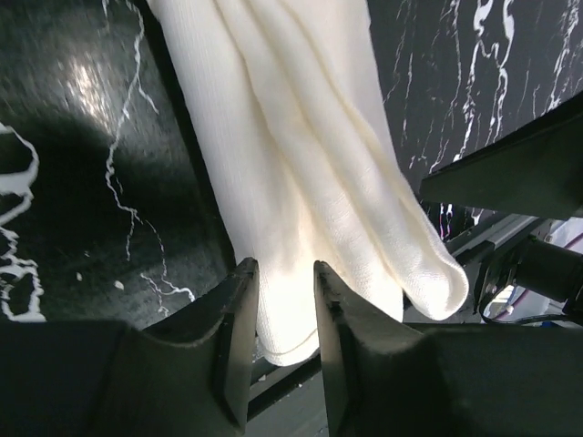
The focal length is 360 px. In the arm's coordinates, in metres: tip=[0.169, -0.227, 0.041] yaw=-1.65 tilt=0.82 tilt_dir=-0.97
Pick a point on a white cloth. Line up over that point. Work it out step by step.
White cloth: at (278, 77)
Spot straight below the gripper: (270, 256)
Gap right in the image ≈ 0.002 m
Gap up in the image ≈ 0.074 m
Image right, in the arm's axes = (cos(yaw), sin(yaw)) = (cos(-1.65), sin(-1.65)) = (-0.079, -0.997)
Image up, in the arm's axes = (-sin(yaw), cos(yaw)) = (0.997, -0.079)
Move = gap right · image right + gap up · image up = 0.002 · (-0.079, -0.997) + 0.074 · (0.997, -0.079) = (0.074, -0.008) m
Goal = tip + move = (0.169, -0.227) + (0.074, -0.008) = (0.243, -0.235) m
Length of the move = √(0.074² + (-0.008)²) = 0.074 m
Lined up before moving (within 0.02 m)? 0.074 ≥ 0.02, so no
